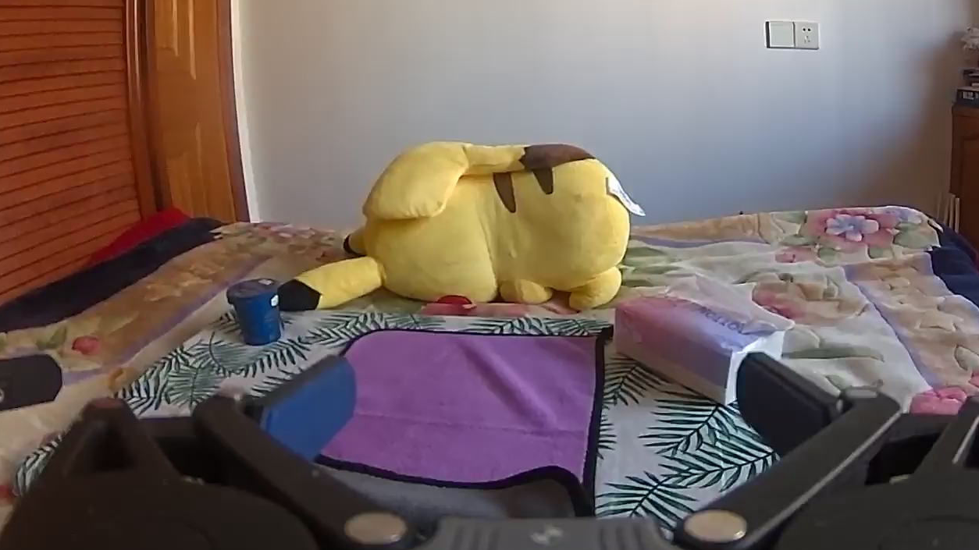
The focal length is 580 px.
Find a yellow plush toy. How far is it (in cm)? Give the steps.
Position in the image: (482, 223)
Endpoints: (461, 143), (461, 295)
Span in the image = 295 - 143 = 152 px
True span ≈ 21.7 cm
Depth = focal length * true span / span in the image = 580 * 21.7 / 152 = 82.8 cm
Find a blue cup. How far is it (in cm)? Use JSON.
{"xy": [253, 301], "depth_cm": 60.8}
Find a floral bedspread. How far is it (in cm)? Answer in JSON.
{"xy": [859, 294], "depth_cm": 73.1}
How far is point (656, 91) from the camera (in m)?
1.71
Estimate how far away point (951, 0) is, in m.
1.46
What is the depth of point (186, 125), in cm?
162.9
